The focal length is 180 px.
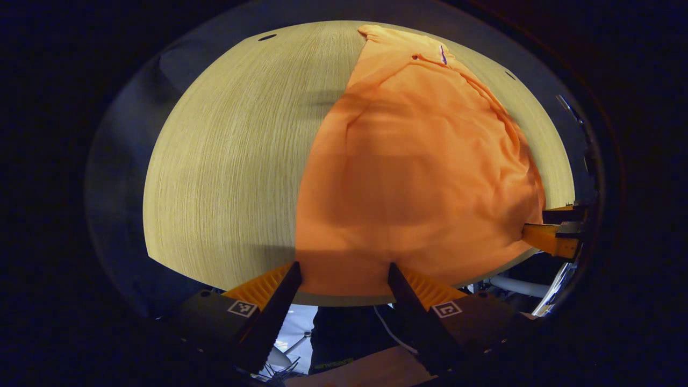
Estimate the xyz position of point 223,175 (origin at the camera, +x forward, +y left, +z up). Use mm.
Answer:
(156, 134, 29)

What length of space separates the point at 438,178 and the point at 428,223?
5.1 cm

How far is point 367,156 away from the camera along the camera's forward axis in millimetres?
154

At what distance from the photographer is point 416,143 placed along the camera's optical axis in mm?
154

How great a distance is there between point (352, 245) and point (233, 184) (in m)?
0.141

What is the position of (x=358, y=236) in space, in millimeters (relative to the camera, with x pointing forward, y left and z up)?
(143, -12, -37)

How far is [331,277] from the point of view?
139 mm

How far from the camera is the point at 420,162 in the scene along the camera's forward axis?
0.152 metres

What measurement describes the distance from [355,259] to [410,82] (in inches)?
9.66

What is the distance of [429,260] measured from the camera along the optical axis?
0.461 feet

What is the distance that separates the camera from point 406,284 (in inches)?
4.06

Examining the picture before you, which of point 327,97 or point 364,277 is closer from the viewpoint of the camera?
point 364,277

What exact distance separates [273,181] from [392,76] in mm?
211

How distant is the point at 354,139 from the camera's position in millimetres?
156

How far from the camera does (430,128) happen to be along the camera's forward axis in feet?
0.512
